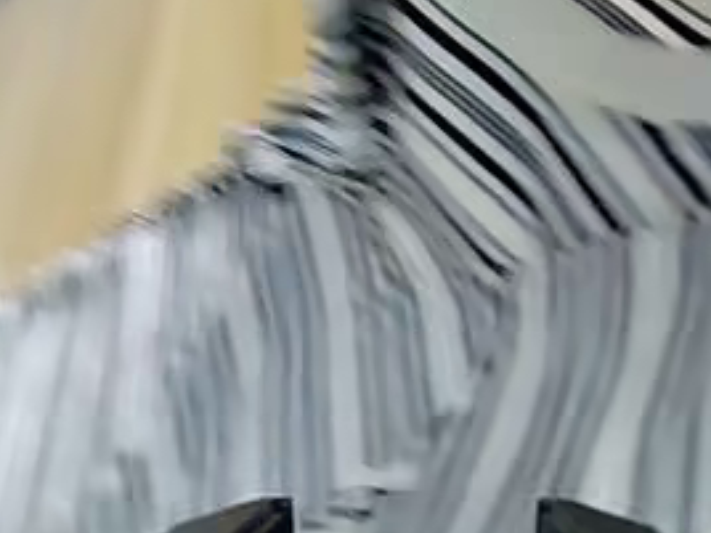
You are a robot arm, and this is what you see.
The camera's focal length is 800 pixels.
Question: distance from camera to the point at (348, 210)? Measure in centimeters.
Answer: ~30.7 centimeters.

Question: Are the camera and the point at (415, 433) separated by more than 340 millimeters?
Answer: No.

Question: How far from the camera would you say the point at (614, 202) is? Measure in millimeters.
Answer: ~224 millimeters.

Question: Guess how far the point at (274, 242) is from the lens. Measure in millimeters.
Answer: ~326 millimeters.

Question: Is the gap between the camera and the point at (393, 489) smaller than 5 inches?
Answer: No.

